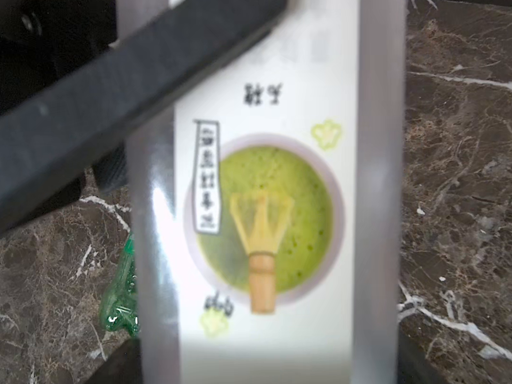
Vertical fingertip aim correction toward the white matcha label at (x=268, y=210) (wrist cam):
up
